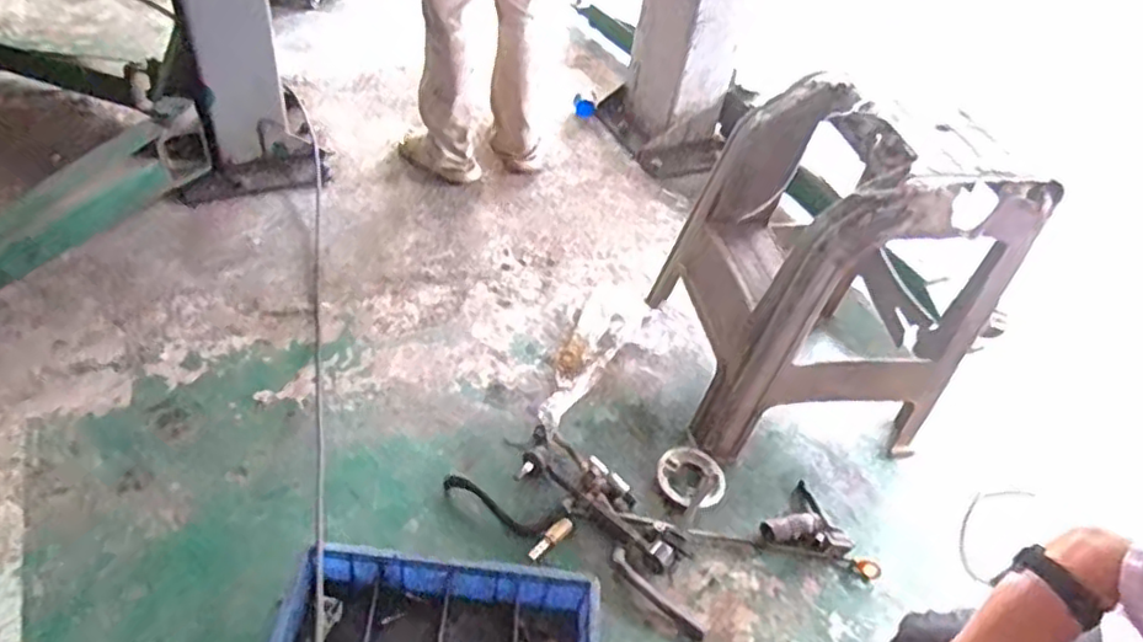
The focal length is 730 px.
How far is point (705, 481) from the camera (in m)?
1.261
